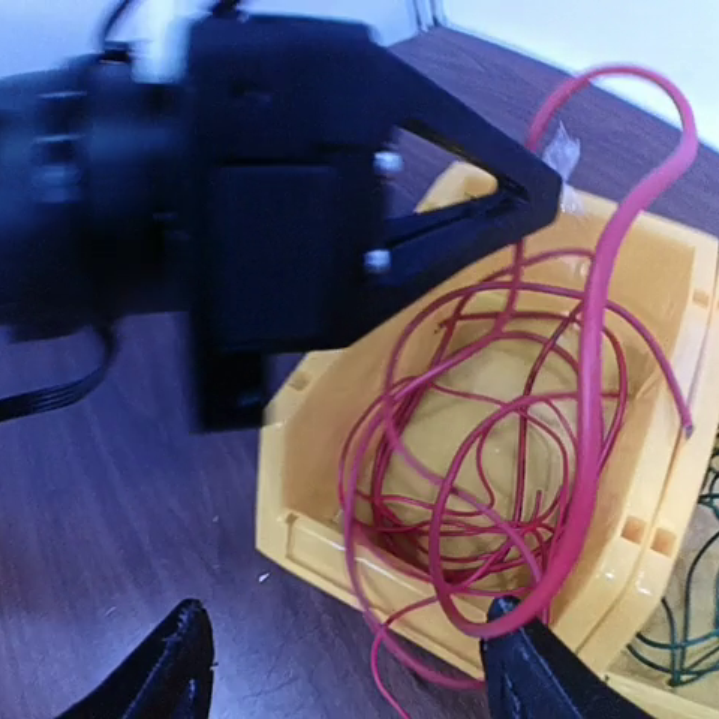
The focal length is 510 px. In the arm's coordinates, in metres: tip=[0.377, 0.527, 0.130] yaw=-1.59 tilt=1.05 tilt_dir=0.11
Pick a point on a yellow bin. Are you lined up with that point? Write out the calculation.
Yellow bin: at (664, 280)
Going straight down, the gripper lands at: (408, 649)
Error right in the picture ~ 0.119 m
Error up in the picture ~ 0.114 m
Picture right, in the arm's axes = (cos(yaw), sin(yaw)) = (cos(-1.59), sin(-1.59)) = (-0.019, -1.000)
Picture up, in the arm's axes = (-sin(yaw), cos(yaw)) = (1.000, -0.019)
Move = error right * picture right + error up * picture up = 0.119 * (-0.019, -1.000) + 0.114 * (1.000, -0.019) = (0.112, -0.121) m
Target = tip + move = (0.377, 0.527) + (0.112, -0.121) = (0.489, 0.406) m
Length of the move = sqrt(0.112**2 + (-0.121)**2) = 0.165 m
Lined up (within 0.02 m)? 0.165 >= 0.02, so no
